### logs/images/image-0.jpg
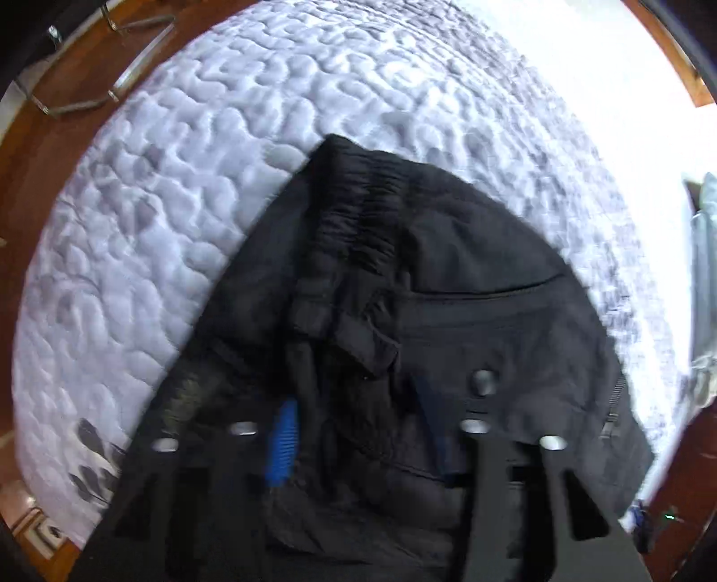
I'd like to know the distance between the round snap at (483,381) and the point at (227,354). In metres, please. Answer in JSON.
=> {"answer_m": 0.126}
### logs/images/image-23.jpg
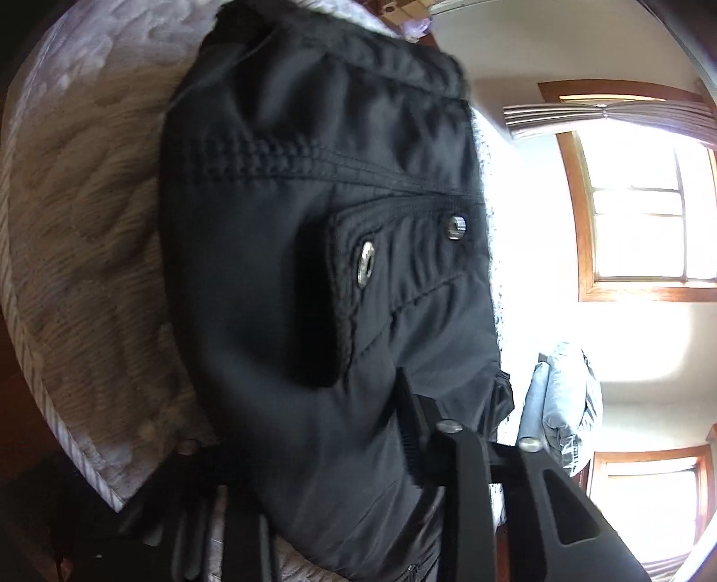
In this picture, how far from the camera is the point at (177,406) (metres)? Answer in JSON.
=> {"answer_m": 0.077}
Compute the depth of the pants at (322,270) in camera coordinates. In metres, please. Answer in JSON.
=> {"answer_m": 0.087}
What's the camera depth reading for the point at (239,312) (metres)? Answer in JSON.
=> {"answer_m": 0.072}
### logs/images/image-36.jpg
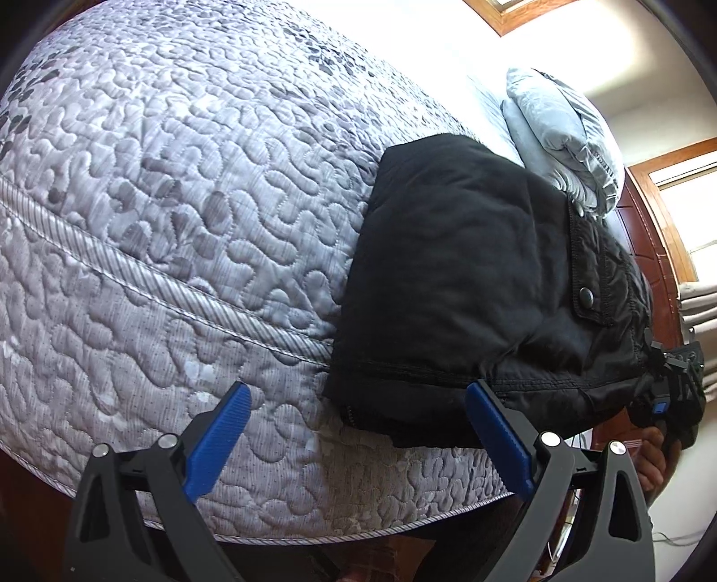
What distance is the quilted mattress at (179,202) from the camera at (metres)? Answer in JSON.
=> {"answer_m": 0.136}
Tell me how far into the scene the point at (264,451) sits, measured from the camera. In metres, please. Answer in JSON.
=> {"answer_m": 0.144}
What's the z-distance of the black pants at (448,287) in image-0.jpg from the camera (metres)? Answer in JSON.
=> {"answer_m": 0.125}
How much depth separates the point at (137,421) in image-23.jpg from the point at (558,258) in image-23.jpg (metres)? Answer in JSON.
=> {"answer_m": 1.612}
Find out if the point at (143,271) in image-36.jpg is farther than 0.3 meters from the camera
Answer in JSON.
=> {"answer": false}
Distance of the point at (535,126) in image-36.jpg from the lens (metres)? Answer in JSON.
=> {"answer_m": 0.755}
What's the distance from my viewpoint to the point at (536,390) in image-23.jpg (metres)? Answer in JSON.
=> {"answer_m": 1.203}
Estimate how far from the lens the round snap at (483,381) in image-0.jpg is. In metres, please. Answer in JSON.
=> {"answer_m": 0.131}
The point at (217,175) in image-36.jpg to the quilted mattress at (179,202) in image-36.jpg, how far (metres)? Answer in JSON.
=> {"answer_m": 0.034}
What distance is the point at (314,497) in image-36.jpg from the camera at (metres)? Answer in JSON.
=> {"answer_m": 0.155}
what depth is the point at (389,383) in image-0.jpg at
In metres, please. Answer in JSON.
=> {"answer_m": 0.112}
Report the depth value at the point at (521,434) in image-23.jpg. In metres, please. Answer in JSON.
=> {"answer_m": 1.057}
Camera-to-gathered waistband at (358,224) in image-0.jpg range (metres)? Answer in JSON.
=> {"answer_m": 0.119}
